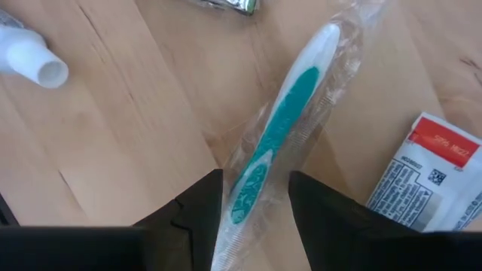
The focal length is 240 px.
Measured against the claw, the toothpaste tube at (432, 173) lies right.
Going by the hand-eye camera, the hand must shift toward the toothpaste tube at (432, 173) up.
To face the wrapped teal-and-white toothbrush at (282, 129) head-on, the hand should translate 0 inches to the right and 1 inch up.
